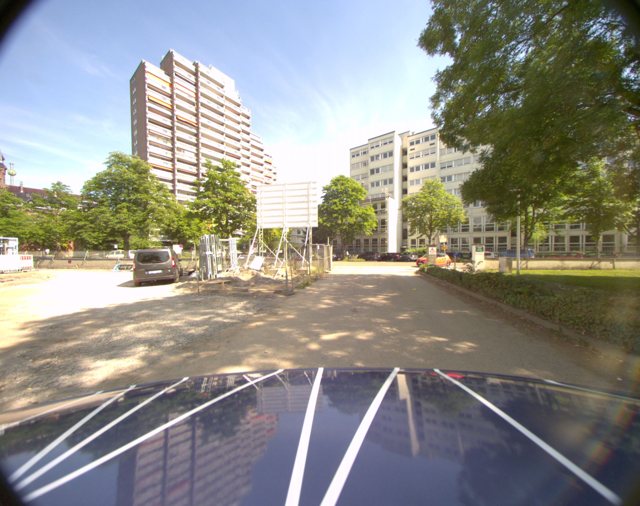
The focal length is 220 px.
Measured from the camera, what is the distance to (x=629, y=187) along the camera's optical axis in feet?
28.3

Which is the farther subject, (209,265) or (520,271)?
(520,271)

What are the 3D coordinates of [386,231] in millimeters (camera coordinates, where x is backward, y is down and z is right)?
(-42621, -4550, 12426)

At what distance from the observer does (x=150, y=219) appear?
24900mm

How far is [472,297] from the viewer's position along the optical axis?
23.3 ft

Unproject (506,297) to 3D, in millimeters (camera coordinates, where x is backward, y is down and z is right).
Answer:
(-5583, 1033, 4608)

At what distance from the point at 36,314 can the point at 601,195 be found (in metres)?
31.8

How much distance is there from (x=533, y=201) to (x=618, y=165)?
8.33 feet

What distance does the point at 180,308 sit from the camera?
7.23 meters

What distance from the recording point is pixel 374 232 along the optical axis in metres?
44.8

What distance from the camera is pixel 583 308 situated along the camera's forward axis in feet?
11.6

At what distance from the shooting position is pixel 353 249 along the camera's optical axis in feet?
155

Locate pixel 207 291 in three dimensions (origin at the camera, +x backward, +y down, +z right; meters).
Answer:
(-9.17, 1.48, -4.63)

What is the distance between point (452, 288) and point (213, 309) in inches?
344

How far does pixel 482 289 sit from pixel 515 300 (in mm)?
1364

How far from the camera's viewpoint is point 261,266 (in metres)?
15.3

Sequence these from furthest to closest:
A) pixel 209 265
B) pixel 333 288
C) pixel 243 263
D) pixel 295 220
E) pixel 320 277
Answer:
pixel 243 263 > pixel 295 220 > pixel 320 277 > pixel 209 265 > pixel 333 288

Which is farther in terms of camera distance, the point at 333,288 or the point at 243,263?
the point at 243,263

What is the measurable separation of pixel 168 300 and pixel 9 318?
3689mm

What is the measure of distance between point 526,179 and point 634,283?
34.0 ft

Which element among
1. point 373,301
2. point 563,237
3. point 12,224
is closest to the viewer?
point 373,301

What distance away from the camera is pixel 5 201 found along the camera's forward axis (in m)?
29.9

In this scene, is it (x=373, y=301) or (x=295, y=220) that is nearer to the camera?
(x=373, y=301)
